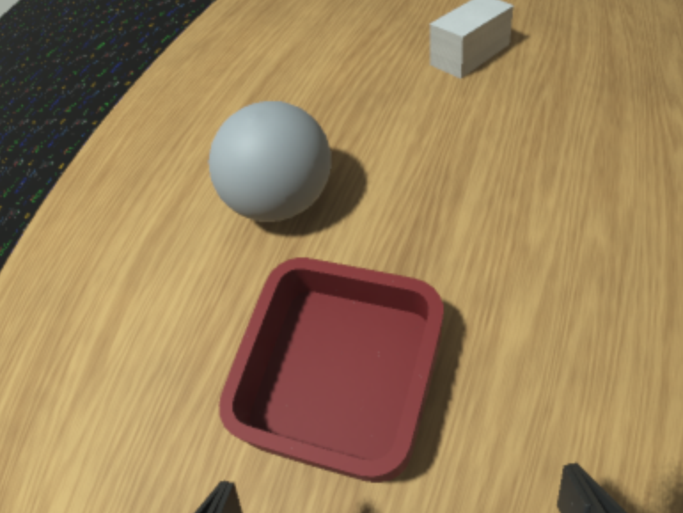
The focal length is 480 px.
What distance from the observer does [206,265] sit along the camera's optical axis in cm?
27.2

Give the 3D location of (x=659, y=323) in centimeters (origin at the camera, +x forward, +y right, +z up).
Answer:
(21.0, 16.4, -3.0)

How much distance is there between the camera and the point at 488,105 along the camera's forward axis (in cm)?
31.0

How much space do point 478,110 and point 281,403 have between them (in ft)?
0.74

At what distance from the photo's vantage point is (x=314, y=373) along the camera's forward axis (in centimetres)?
22.3

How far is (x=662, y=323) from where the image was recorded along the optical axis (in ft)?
0.69

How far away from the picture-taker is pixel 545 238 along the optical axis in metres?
0.25

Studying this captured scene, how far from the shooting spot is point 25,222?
161.7cm

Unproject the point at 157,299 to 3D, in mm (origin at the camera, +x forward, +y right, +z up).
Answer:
(266, -107, -22)

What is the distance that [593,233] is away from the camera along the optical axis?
0.24m

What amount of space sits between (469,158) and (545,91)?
0.09 m

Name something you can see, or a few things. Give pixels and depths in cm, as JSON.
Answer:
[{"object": "block", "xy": [471, 34], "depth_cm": 30.4}, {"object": "tray", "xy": [336, 368], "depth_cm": 22.3}, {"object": "ball", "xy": [270, 160], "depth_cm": 22.8}]

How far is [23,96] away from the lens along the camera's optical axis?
7.289ft
